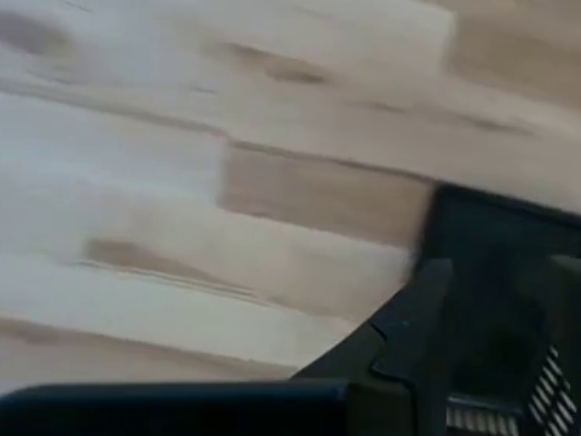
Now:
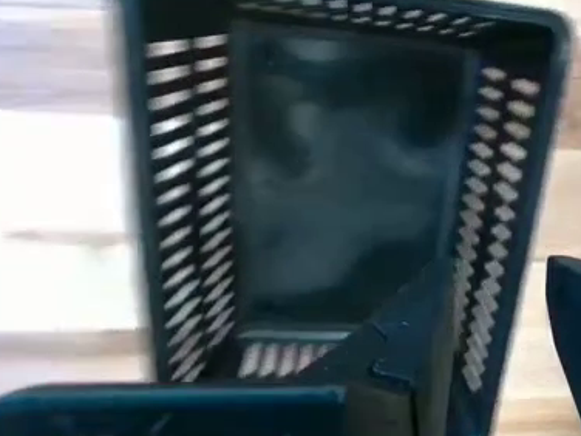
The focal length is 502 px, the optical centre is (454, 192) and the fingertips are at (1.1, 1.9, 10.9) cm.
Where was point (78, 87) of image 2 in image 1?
[374, 225]
